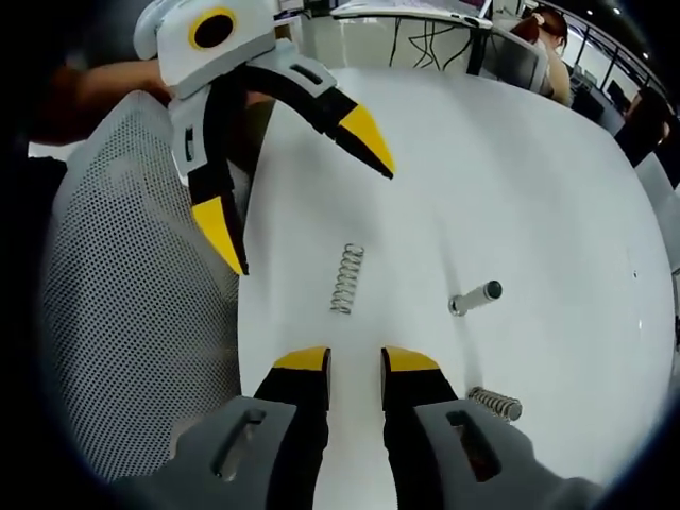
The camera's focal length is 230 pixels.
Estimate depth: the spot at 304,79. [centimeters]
roughly 11.3 centimeters
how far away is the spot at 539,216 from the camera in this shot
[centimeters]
roughly 18.6 centimeters
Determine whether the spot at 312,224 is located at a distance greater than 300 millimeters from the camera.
no
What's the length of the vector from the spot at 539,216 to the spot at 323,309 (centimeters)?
roughly 25.2 centimeters
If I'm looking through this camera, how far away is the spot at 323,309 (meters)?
roughly 0.167 meters
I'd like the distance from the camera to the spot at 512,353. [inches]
roughly 5.4 inches
